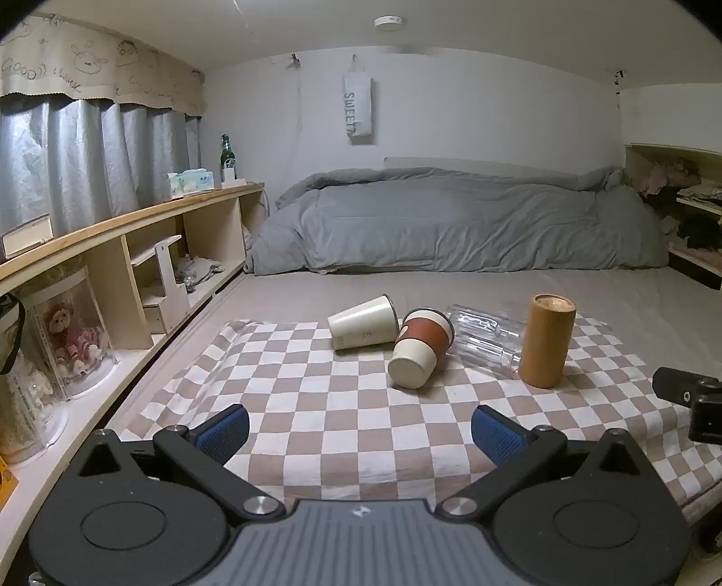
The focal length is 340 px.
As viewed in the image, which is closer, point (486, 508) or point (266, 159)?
point (486, 508)

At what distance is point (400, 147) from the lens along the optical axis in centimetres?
136.0

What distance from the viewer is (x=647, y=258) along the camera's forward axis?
1095mm

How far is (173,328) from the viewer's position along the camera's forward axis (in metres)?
0.71

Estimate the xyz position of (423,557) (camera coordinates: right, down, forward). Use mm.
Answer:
(10, 39, 47)

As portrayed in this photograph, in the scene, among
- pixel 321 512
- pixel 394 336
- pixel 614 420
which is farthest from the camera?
pixel 394 336

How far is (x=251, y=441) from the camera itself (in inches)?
14.74

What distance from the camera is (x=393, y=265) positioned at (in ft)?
3.82

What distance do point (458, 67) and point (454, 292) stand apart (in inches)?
44.59

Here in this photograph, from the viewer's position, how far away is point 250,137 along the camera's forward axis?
1.32m

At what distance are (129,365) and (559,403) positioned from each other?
0.76m

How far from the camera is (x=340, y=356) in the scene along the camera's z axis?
545 millimetres

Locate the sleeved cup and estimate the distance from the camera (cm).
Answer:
(420, 348), 44.7 cm

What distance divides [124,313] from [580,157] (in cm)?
200.4

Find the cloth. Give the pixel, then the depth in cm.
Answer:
[289,406], 43.3 cm

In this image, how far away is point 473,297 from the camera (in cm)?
95.3

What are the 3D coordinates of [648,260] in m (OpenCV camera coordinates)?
(1.299, -0.317, 1.095)

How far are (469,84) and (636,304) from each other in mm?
1195

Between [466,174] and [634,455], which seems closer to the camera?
[634,455]
